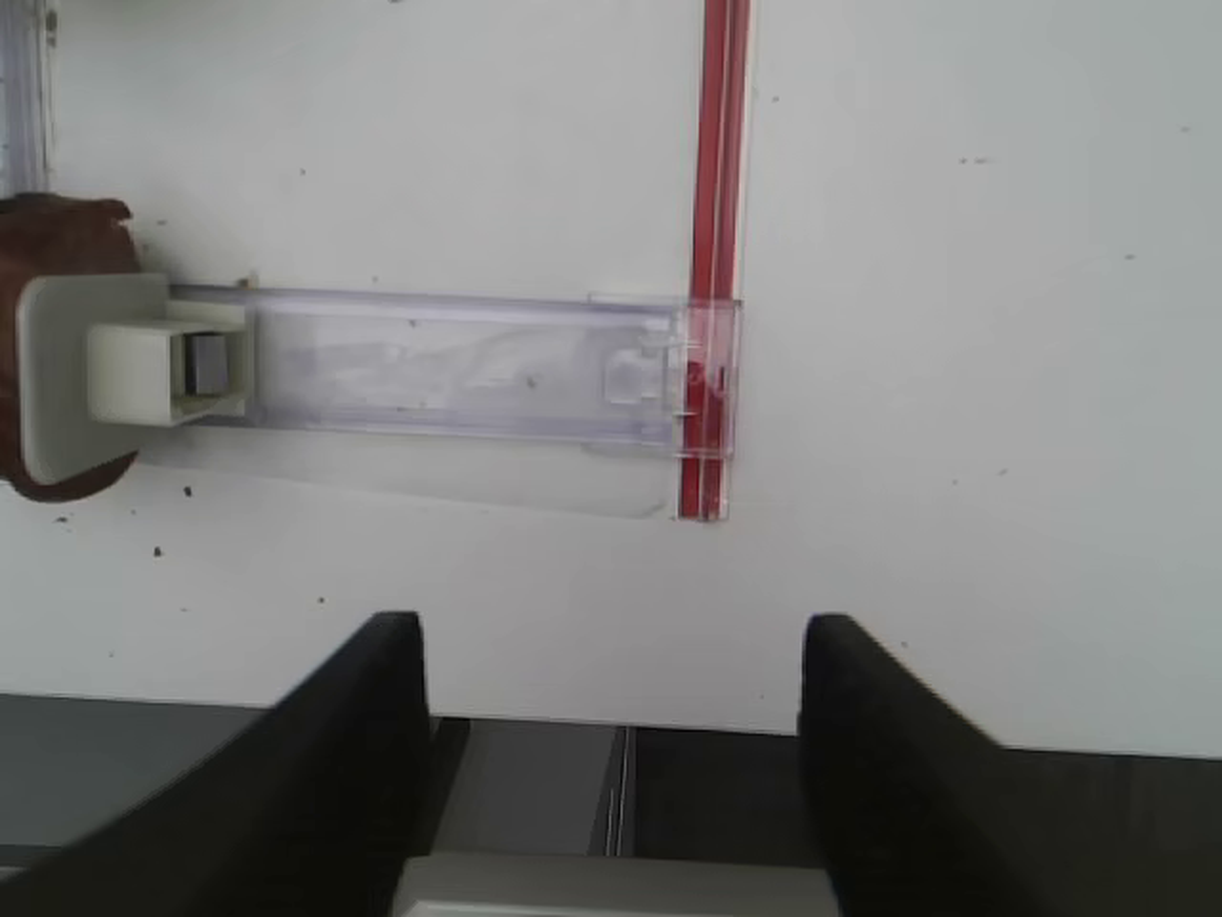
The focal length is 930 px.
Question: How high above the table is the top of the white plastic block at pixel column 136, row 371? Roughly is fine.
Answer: 2 inches

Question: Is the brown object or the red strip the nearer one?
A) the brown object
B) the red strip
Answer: A) the brown object

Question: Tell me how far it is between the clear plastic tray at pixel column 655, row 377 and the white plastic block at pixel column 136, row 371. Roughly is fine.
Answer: 4 inches

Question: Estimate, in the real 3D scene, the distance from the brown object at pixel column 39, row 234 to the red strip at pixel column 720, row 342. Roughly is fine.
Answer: 6 inches

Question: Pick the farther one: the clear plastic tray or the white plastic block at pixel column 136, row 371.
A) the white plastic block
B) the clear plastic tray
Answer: B) the clear plastic tray

